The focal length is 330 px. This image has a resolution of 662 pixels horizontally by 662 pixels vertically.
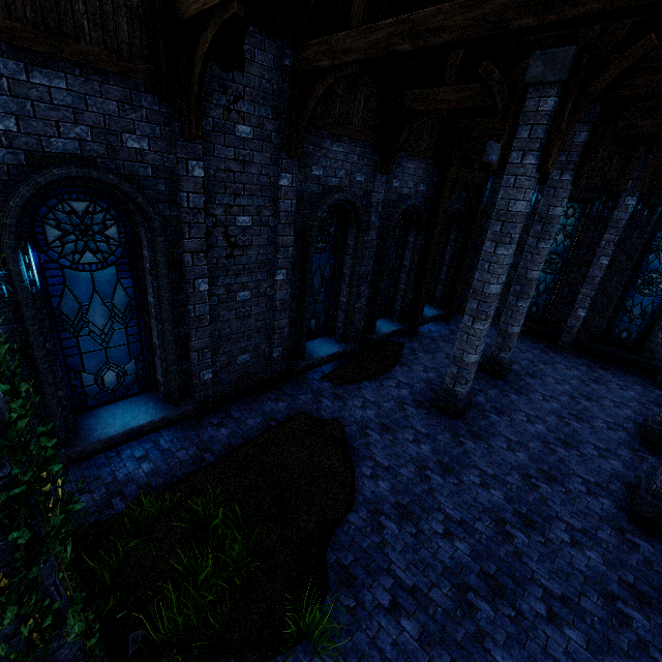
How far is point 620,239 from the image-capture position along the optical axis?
11.3m

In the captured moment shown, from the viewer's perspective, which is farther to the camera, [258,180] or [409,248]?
[409,248]

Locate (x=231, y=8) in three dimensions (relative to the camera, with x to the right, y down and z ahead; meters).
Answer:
(-1.13, -3.64, 3.73)

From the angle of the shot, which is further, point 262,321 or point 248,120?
point 262,321

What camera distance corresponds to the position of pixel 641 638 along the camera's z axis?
4246 mm

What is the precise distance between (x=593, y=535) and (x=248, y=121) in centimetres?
917

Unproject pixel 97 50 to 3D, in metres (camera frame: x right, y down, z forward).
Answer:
(-2.88, -3.47, 4.09)

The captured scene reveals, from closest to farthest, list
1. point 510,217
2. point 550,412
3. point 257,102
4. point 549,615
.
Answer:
point 549,615 → point 257,102 → point 510,217 → point 550,412

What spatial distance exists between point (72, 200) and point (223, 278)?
8.25 feet

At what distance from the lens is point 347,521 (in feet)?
17.4

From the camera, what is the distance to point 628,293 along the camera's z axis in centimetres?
1166

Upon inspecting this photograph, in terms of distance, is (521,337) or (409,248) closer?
(409,248)

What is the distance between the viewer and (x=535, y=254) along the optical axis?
8.84 metres

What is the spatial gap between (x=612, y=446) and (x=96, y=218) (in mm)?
11460

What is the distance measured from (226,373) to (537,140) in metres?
7.52

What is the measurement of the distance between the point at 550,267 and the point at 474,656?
1321 centimetres

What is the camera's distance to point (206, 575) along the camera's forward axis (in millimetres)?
4250

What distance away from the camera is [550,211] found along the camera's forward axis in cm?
841

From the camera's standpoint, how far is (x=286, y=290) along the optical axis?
25.1 ft

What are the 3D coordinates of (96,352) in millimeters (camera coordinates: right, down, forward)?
(-4040, 366, 5707)

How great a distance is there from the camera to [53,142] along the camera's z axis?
414cm

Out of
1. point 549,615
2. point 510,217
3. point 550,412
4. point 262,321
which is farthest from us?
point 550,412

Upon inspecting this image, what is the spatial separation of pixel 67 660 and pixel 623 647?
6043 millimetres
